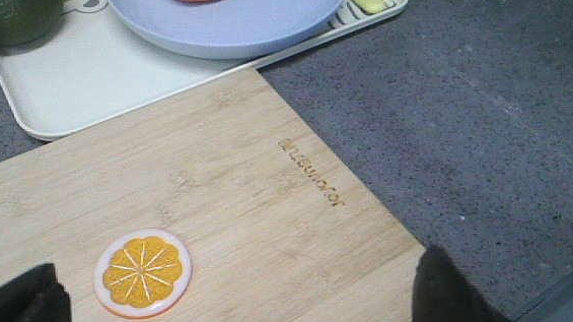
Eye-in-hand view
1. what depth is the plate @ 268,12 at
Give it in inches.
19.2 inches.
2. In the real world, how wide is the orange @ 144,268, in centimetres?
5.6 centimetres.
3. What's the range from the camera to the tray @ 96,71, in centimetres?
43.6 centimetres.
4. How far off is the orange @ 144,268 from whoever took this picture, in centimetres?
30.0 centimetres.
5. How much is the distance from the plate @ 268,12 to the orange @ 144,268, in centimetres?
30.2 centimetres.
